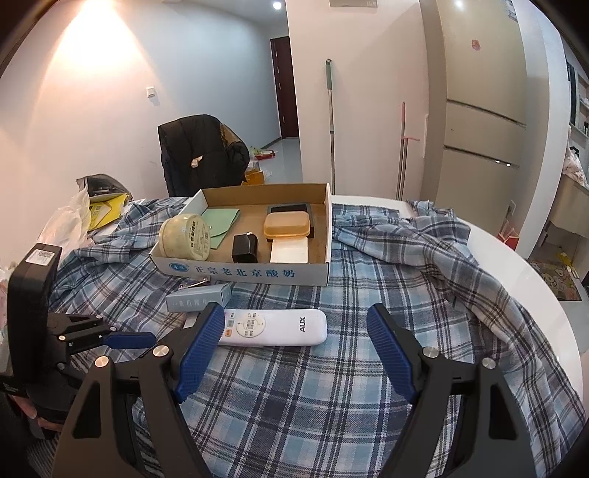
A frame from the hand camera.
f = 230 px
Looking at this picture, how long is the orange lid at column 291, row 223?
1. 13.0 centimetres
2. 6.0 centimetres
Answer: 2
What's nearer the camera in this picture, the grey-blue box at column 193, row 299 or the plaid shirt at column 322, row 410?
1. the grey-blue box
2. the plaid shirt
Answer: 2
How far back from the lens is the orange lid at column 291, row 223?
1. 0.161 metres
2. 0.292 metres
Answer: 2
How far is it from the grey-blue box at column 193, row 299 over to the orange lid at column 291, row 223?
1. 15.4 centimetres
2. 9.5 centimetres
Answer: 1
